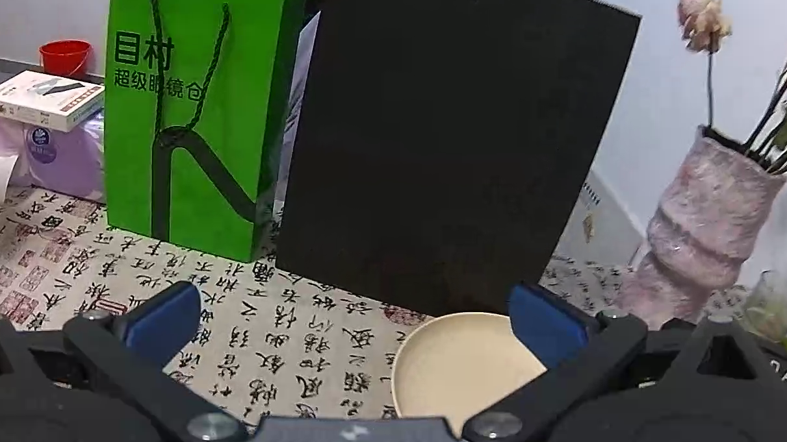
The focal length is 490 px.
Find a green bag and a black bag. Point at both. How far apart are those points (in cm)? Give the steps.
Green bag: pixel (197, 110), depth ≈ 41.7 cm
Black bag: pixel (450, 148), depth ≈ 41.4 cm
Offset across the image ≈ 22.6 cm
Depth offset = 41.7 − 41.4 = 0.3 cm
Straight-line distance = √(offset across the image² + depth offset²) = √(22.6² + 0.3²) = 22.6 cm
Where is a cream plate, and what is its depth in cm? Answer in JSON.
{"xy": [459, 365], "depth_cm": 42.8}
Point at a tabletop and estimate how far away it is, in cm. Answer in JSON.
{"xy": [35, 272], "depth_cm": 40.6}
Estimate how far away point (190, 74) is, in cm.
42.8
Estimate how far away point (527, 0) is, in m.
0.357
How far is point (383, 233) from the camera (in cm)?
45.9
